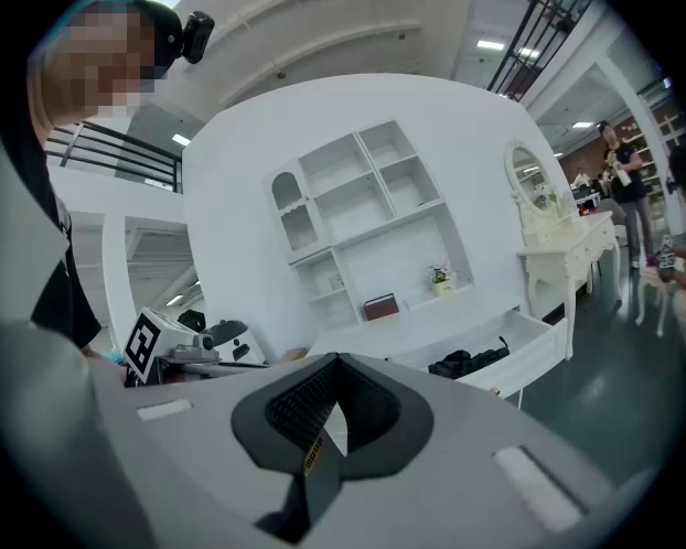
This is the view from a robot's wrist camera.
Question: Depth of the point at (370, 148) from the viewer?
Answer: 104 cm

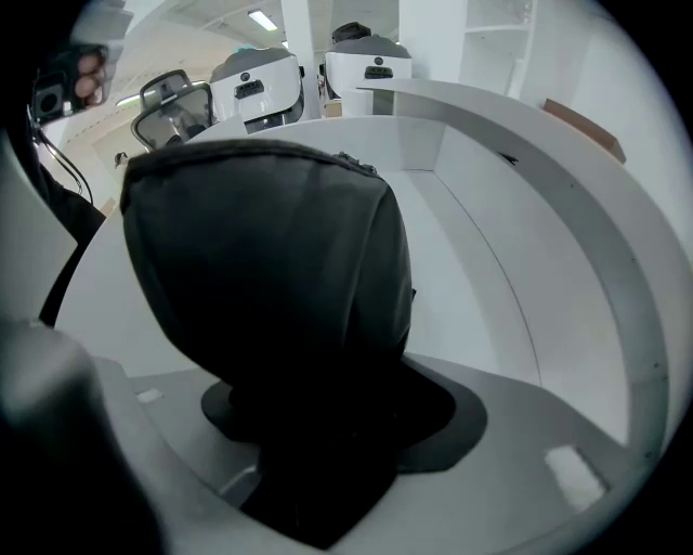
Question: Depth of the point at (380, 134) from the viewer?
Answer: 18 cm

